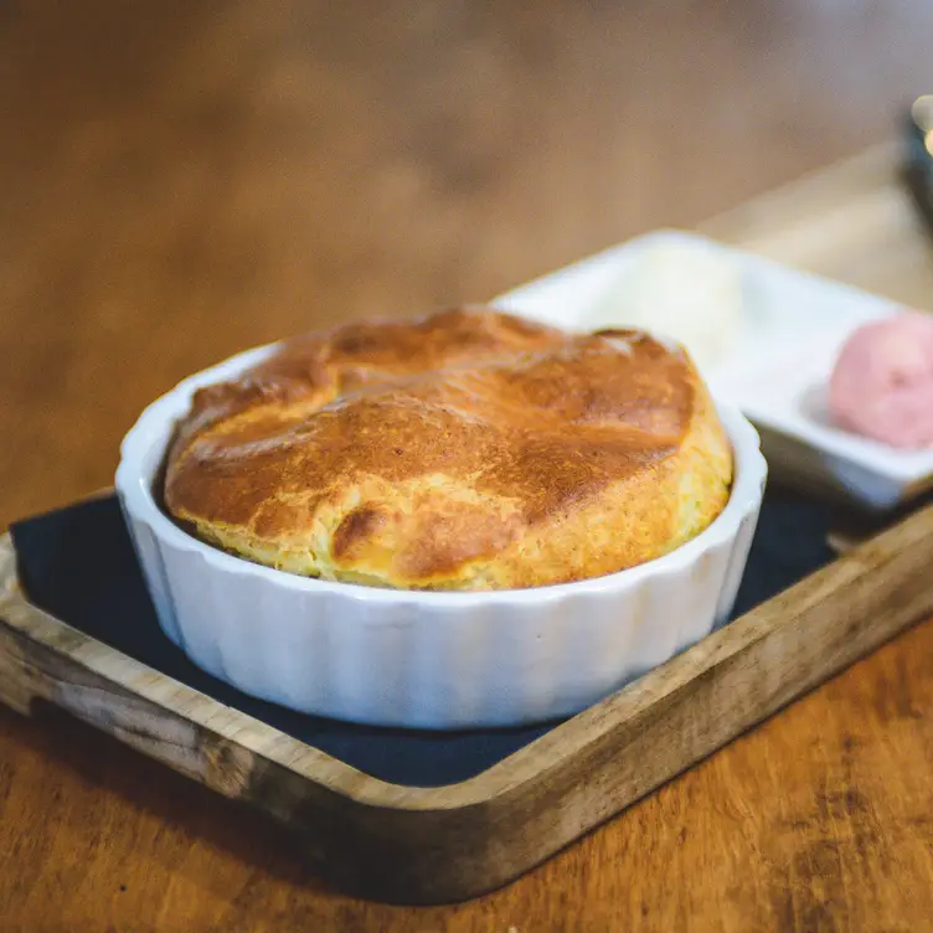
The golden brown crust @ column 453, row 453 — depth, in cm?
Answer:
About 36.6 cm.
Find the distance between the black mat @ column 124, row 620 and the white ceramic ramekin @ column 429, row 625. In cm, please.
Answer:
Roughly 7.7 cm in a straight line.
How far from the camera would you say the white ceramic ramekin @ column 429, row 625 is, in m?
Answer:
About 0.346 m.
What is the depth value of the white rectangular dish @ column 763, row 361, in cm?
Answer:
Roughly 50.6 cm.
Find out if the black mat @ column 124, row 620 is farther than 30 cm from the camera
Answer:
yes
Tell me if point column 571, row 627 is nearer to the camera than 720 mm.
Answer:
yes
